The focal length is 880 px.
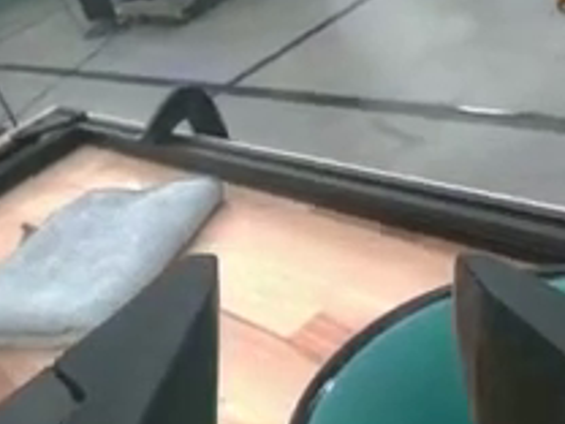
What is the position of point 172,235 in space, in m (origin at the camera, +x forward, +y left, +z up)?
(0.558, 0.070, -0.014)

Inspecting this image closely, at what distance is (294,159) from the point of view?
0.586 m

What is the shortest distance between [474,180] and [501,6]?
1252 millimetres

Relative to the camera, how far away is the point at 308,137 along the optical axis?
2.891m

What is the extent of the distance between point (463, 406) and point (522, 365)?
0.187 m

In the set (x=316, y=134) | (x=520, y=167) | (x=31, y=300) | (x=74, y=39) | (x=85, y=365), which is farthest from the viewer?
(x=74, y=39)

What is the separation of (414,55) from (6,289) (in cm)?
272.6

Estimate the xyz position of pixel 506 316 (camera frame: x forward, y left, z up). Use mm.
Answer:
(90, -22, -10)

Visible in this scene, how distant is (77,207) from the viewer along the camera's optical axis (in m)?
0.642

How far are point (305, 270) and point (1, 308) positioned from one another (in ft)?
0.632

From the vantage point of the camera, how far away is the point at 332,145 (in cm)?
275.5

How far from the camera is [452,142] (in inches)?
97.23

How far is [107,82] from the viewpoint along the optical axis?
4.295 meters

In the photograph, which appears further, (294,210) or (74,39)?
(74,39)

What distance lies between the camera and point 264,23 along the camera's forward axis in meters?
4.174

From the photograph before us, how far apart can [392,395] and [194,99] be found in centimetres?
50.1

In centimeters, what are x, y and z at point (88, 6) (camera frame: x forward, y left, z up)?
(488.0, 110.4, 116.5)

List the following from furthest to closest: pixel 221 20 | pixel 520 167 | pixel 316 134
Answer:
pixel 221 20
pixel 316 134
pixel 520 167

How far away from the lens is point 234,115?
3310mm

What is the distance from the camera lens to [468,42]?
10.024ft

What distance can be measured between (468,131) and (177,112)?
74.37 inches

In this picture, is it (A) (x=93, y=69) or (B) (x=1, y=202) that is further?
(A) (x=93, y=69)
